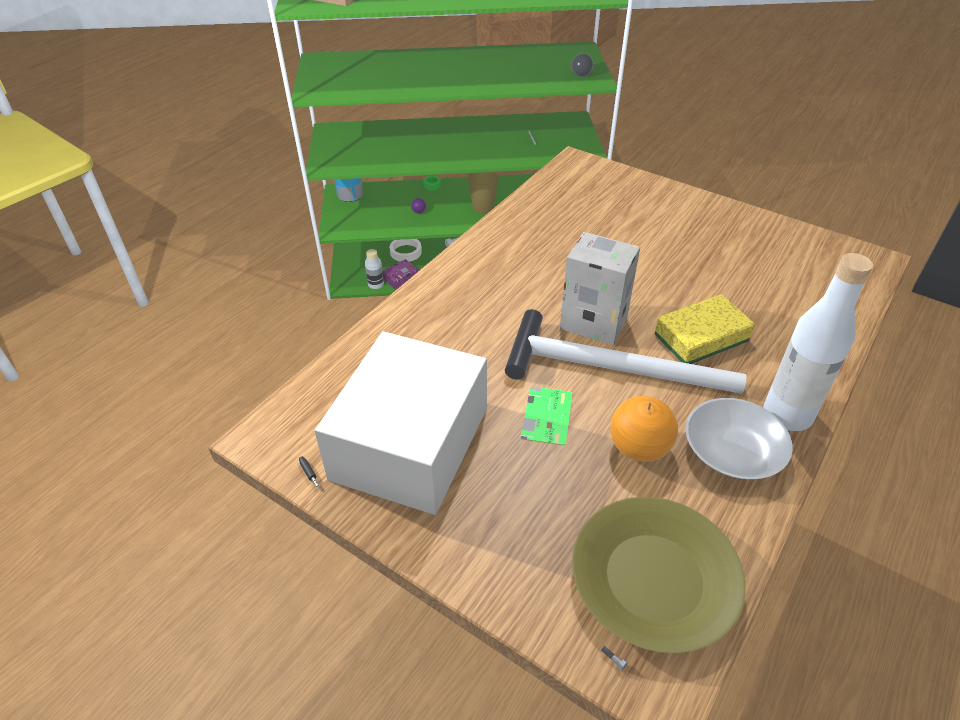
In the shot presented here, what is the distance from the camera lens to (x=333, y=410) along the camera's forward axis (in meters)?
0.78

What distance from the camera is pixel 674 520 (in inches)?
30.28

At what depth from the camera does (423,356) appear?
0.84 metres

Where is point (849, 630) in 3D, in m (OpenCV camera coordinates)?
(0.711, 0.521, 1.395)

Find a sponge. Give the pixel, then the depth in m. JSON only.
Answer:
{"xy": [704, 329], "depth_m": 0.951}

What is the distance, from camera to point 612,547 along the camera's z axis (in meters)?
0.76

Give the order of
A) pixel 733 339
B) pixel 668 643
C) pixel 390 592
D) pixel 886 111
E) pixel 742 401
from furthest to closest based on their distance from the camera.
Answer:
1. pixel 886 111
2. pixel 390 592
3. pixel 733 339
4. pixel 742 401
5. pixel 668 643

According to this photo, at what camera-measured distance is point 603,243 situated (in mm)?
932

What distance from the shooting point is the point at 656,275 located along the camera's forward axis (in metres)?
1.08

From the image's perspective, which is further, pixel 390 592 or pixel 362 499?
pixel 390 592

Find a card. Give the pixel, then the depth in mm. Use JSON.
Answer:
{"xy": [547, 415], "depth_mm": 889}

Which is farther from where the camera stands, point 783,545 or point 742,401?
point 742,401

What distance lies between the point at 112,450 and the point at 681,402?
138.9 centimetres

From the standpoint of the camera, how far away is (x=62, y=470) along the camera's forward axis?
65.78 inches

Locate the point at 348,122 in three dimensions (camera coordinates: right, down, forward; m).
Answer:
(-0.366, -0.662, 2.018)

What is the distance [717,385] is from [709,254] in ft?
0.97

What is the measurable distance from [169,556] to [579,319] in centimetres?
105.9

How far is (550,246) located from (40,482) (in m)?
1.30

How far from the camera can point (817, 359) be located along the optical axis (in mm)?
788
